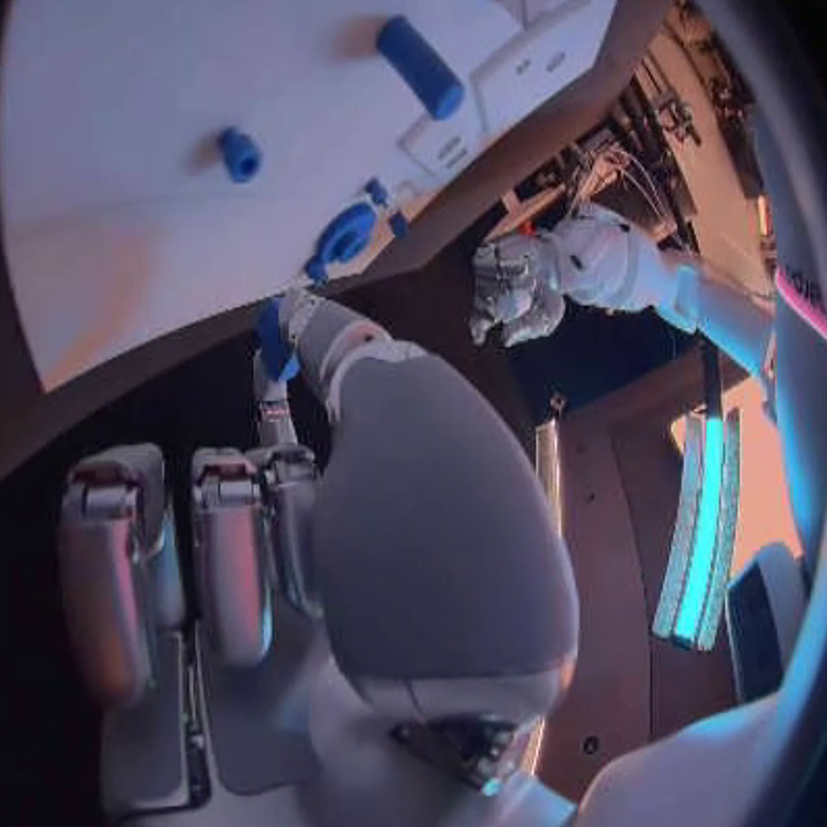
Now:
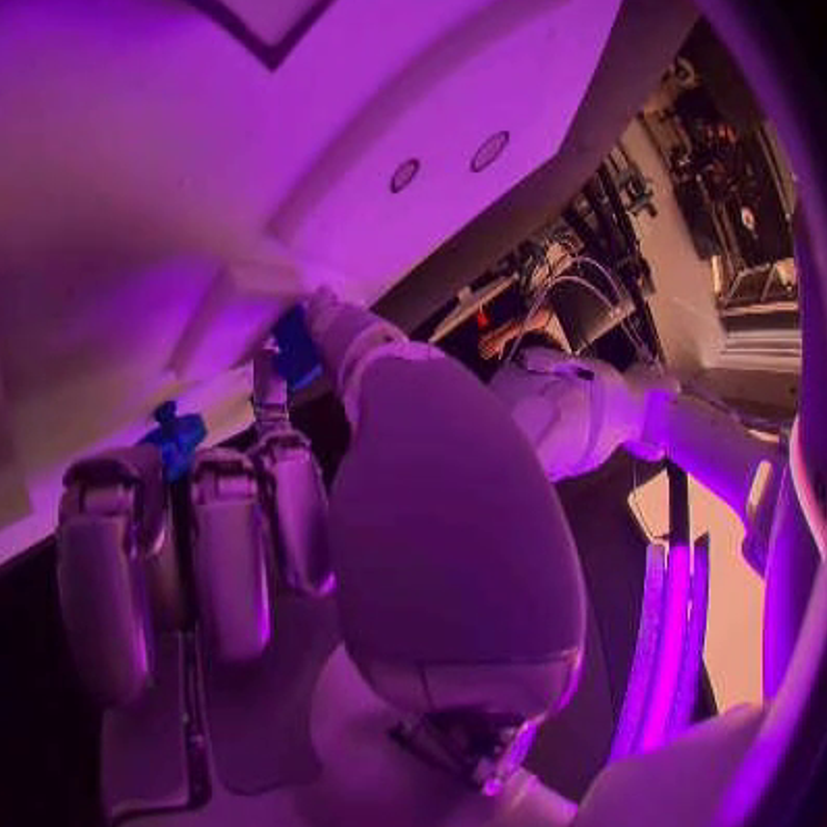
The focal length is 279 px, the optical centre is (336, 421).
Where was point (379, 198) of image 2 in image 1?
[507, 76]
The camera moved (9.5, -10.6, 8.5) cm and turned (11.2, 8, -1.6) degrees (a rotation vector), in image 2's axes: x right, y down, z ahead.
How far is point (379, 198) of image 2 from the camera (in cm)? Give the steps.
In image 1: (507, 76)
Lens distortion: too large to triangulate
Depth ≈ 9.0 cm
